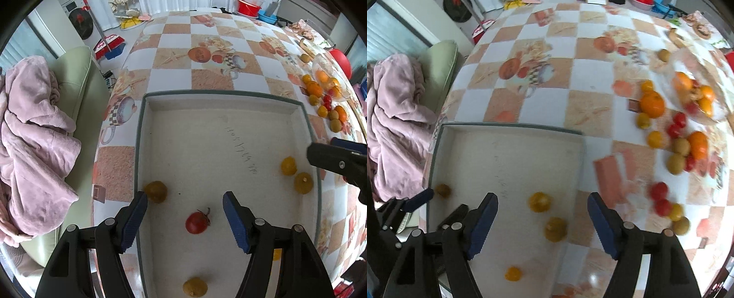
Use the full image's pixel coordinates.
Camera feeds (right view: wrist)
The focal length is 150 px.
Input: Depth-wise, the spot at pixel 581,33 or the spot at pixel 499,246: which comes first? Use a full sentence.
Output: Comparing the spot at pixel 581,33 with the spot at pixel 499,246, the nearer to the camera is the spot at pixel 499,246.
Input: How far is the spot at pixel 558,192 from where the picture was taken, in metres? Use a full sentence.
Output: In this image, the depth of the spot at pixel 558,192 is roughly 0.17 m.
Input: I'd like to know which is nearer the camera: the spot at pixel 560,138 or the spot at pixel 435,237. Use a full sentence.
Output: Between the spot at pixel 435,237 and the spot at pixel 560,138, the nearer to the camera turns out to be the spot at pixel 435,237.
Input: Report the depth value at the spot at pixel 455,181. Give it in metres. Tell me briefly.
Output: The spot at pixel 455,181 sits 0.20 m from the camera.
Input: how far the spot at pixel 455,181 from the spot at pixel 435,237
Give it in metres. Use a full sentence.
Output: The estimated distance from the spot at pixel 435,237 to the spot at pixel 455,181 is 0.16 m.
